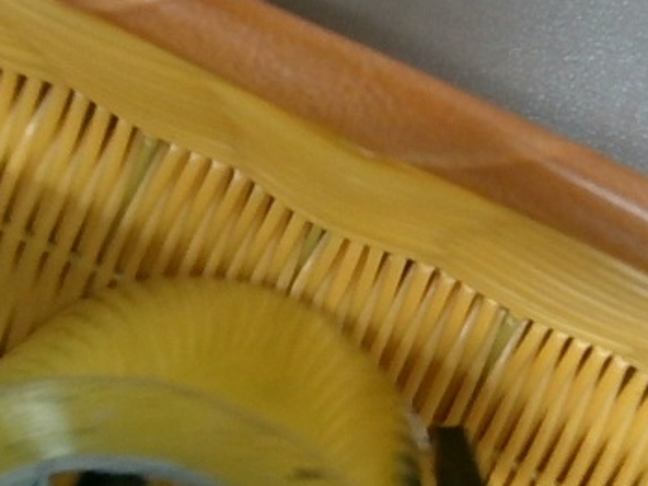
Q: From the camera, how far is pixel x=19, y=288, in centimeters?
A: 16.9 cm
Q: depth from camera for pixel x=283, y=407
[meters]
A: 0.116 m
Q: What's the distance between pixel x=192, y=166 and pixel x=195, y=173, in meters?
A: 0.002 m
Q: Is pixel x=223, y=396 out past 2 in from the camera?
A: Yes
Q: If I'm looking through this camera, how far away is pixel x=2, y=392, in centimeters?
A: 10.8 cm
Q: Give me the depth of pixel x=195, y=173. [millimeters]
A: 156 mm
